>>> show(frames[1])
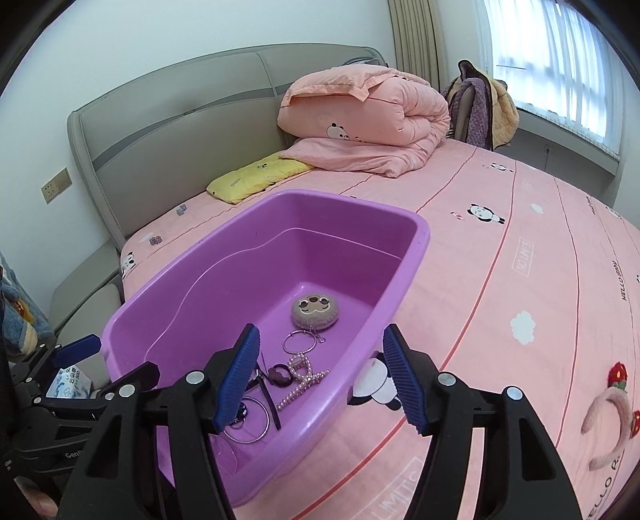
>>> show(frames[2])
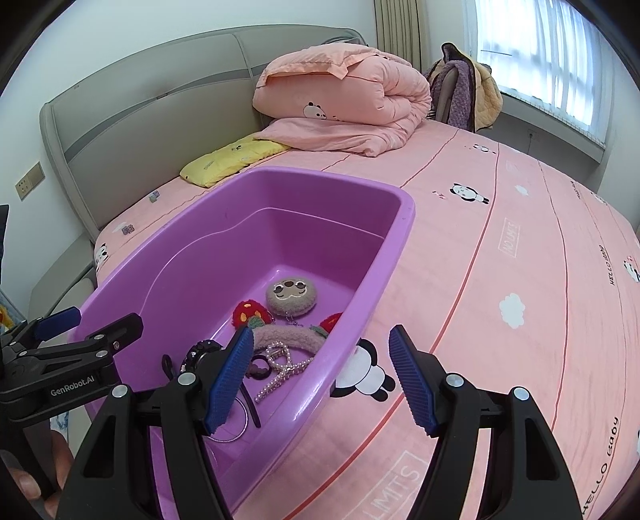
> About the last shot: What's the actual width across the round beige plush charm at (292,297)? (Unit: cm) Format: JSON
{"answer_cm": 7.6}
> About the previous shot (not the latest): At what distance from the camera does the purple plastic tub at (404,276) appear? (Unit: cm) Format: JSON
{"answer_cm": 21.1}
